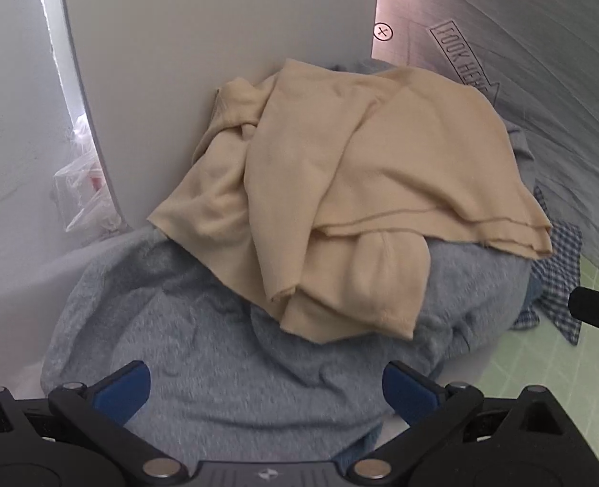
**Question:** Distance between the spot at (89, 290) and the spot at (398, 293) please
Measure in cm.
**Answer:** 20.6 centimeters

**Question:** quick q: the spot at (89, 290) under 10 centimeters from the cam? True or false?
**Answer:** false

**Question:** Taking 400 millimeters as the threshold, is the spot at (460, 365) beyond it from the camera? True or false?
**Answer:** false

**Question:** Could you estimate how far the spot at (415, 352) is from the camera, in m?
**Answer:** 0.211 meters

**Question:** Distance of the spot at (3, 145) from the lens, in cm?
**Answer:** 20.3 centimeters

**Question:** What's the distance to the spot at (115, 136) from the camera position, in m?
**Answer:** 0.252 meters

